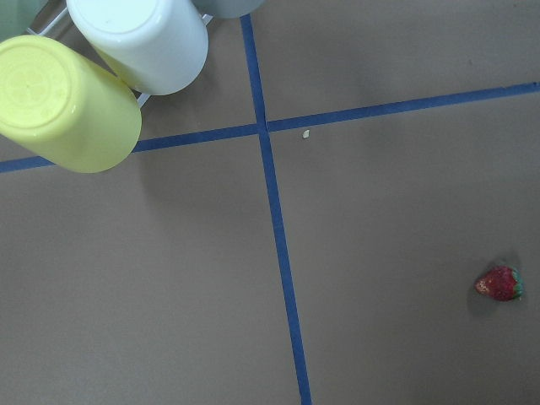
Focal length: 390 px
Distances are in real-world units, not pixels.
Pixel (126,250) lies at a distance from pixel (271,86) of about 20.1cm.
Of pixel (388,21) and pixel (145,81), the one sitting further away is pixel (388,21).
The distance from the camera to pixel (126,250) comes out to 35.8cm.
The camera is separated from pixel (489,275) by 35.6cm.
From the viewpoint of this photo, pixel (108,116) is 23.7cm away.
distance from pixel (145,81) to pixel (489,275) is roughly 33.2cm
